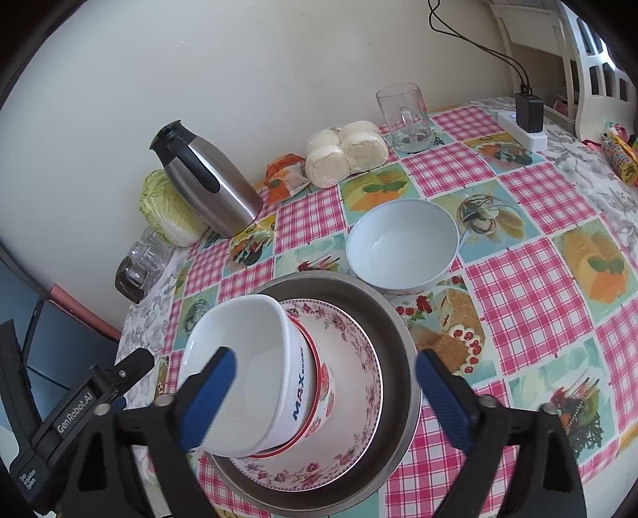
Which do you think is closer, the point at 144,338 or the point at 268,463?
the point at 268,463

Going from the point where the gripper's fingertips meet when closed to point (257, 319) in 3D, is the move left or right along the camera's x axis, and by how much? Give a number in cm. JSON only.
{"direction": "left", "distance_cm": 4.8}

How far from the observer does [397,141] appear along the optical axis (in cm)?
37.9

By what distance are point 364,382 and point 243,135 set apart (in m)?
0.59

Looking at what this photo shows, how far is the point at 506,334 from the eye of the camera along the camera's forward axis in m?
0.18

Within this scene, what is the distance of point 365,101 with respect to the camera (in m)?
0.46

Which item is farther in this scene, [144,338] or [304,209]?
[144,338]

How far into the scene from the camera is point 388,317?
0.18 metres

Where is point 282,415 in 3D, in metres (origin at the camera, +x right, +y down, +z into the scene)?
(-0.021, 0.068, 0.109)

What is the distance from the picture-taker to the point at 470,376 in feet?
0.58

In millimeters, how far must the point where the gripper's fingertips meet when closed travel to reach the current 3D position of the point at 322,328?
100

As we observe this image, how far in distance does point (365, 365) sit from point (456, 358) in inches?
3.47

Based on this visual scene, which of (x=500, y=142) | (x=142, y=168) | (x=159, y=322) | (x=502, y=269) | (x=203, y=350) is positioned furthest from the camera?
(x=142, y=168)

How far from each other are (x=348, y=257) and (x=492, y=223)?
0.610ft

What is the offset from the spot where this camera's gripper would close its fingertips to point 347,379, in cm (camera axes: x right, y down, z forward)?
(1.9, 4.8, 6.8)

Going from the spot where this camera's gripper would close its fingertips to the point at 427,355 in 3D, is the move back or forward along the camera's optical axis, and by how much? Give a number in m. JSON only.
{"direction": "back", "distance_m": 0.041}

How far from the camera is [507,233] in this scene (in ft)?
0.74

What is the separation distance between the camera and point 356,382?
0.623ft

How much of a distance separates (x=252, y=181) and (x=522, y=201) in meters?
0.61

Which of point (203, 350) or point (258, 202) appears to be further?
point (258, 202)

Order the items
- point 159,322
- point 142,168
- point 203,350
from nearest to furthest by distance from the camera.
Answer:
point 203,350 < point 159,322 < point 142,168

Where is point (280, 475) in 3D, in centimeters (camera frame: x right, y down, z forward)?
(-3.8, 16.7, 15.9)

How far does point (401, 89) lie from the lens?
0.32 metres

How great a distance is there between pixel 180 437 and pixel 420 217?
26.9 cm

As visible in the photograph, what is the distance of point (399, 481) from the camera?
0.502 ft

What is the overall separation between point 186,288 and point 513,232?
22.77 inches

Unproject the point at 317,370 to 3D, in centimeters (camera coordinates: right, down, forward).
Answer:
(-0.4, 5.7, 14.7)
